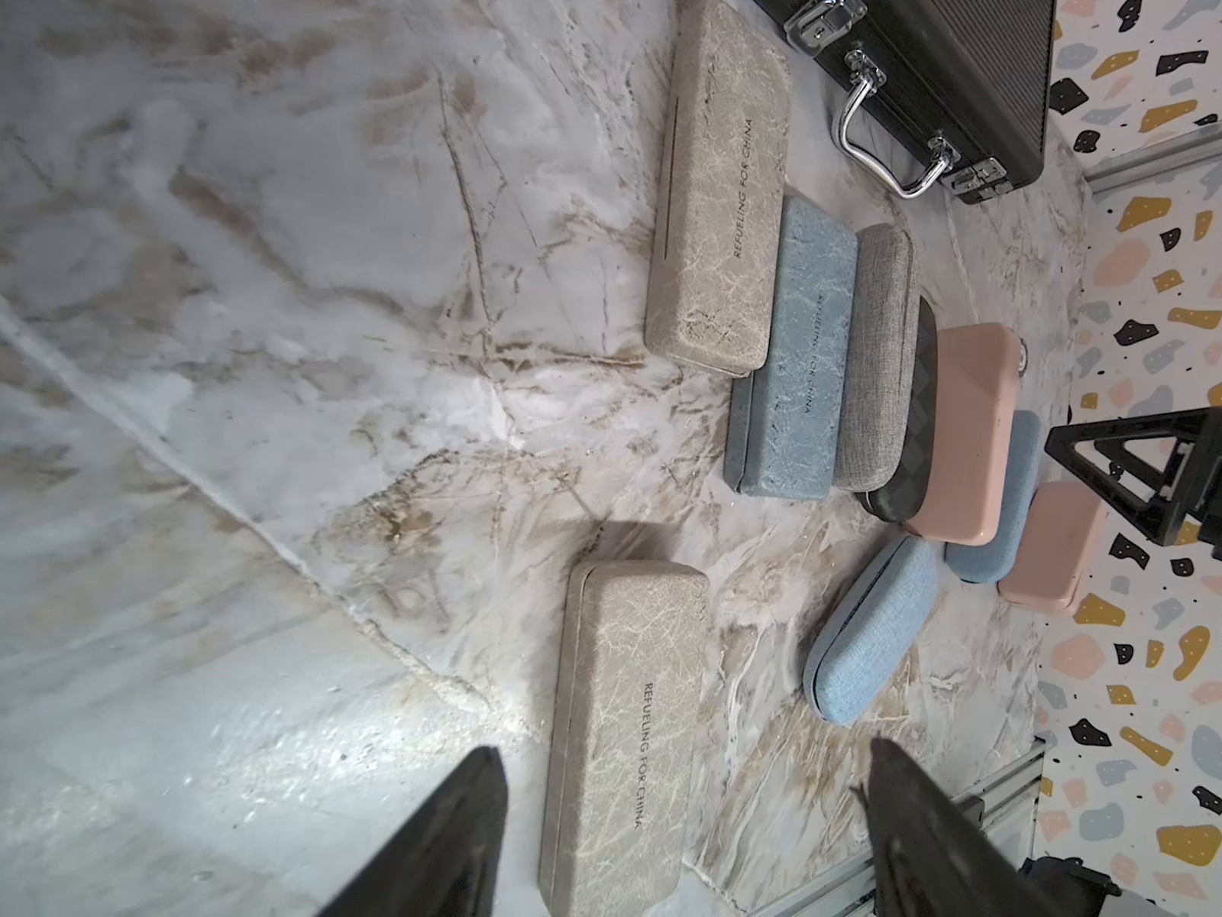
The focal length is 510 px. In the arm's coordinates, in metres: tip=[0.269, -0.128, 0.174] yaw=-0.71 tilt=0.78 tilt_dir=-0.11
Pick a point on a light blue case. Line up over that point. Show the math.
Light blue case: at (881, 613)
Spot straight below the gripper: (448, 583)
Error right in the image ≈ 0.276 m
Error up in the image ≈ -0.057 m
Image right, in the arm's axes = (cos(yaw), sin(yaw)) = (cos(-0.71), sin(-0.71)) = (0.758, -0.652)
Image up, in the arm's axes = (-sin(yaw), cos(yaw)) = (0.652, 0.758)
Move = error right × image right + error up × image up = 0.276 × (0.758, -0.652) + (-0.057) × (0.652, 0.758) = (0.172, -0.223) m
Target = tip + move = (0.269, -0.128) + (0.172, -0.223) = (0.441, -0.351) m
Distance to move = √(0.172² + (-0.223)²) = 0.282 m
Lined up to begin with (within 0.02 m)? 0.282 ≥ 0.02, so no
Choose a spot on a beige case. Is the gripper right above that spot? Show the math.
Beige case: at (723, 163)
Spot straight below the gripper: (448, 583)
Error right in the image ≈ 0.123 m
Error up in the image ≈ 0.186 m
Image right, in the arm's axes = (cos(yaw), sin(yaw)) = (cos(-0.71), sin(-0.71)) = (0.758, -0.652)
Image up, in the arm's axes = (-sin(yaw), cos(yaw)) = (0.652, 0.758)
Move = error right × image right + error up × image up = 0.123 × (0.758, -0.652) + 0.186 × (0.652, 0.758) = (0.215, 0.061) m
Target = tip + move = (0.269, -0.128) + (0.215, 0.061) = (0.484, -0.067) m
Distance to move = √(0.215² + 0.061²) = 0.223 m
Lined up (within 0.02 m)? 0.223 ≥ 0.02, so no
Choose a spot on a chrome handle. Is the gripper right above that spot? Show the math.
Chrome handle: at (866, 78)
Spot straight below the gripper: (448, 583)
Error right in the image ≈ 0.249 m
Error up in the image ≈ 0.275 m
Image right, in the arm's axes = (cos(yaw), sin(yaw)) = (cos(-0.71), sin(-0.71)) = (0.758, -0.652)
Image up, in the arm's axes = (-sin(yaw), cos(yaw)) = (0.652, 0.758)
Move = error right × image right + error up × image up = 0.249 × (0.758, -0.652) + 0.275 × (0.652, 0.758) = (0.368, 0.046) m
Target = tip + move = (0.269, -0.128) + (0.368, 0.046) = (0.637, -0.082) m
Distance to move = √(0.368² + 0.046²) = 0.371 m
Lined up (within 0.02 m)? 0.371 ≥ 0.02, so no
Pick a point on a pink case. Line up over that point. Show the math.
Pink case: at (978, 351)
Spot straight below the gripper: (448, 583)
Error right in the image ≈ 0.373 m
Error up in the image ≈ 0.121 m
Image right, in the arm's axes = (cos(yaw), sin(yaw)) = (cos(-0.71), sin(-0.71)) = (0.758, -0.652)
Image up, in the arm's axes = (-sin(yaw), cos(yaw)) = (0.652, 0.758)
Move = error right × image right + error up × image up = 0.373 × (0.758, -0.652) + 0.121 × (0.652, 0.758) = (0.362, -0.151) m
Target = tip + move = (0.269, -0.128) + (0.362, -0.151) = (0.631, -0.279) m
Distance to move = √(0.362² + (-0.151)²) = 0.392 m
Lined up to begin with (within 0.02 m)? 0.392 ≥ 0.02, so no
